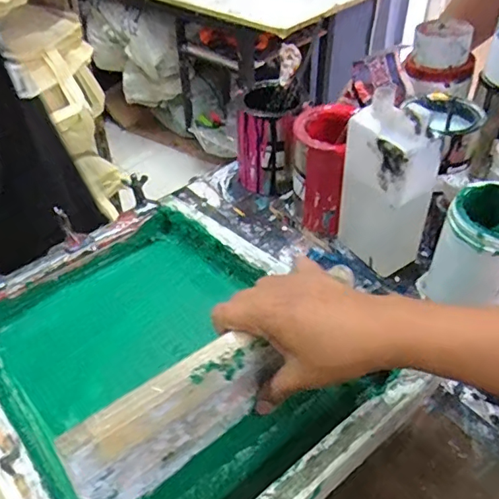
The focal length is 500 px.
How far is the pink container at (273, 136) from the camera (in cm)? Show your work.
Opposite edges: (275, 79), (259, 194)
Real size ≈ 18.1 cm
Size in the image = √((275 - 259)² + (194 - 79)²) = 116 px
Depth = focal length × real size / size in the image = 500 × 18.1 / 116 = 78.0 cm
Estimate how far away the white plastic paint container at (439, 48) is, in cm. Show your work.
Opposite edges: (403, 61), (474, 61)
Real size ≈ 10.6 cm
Size in the image = 474 - 403 = 71 px
Depth = focal length × real size / size in the image = 500 × 10.6 / 71 = 74.6 cm
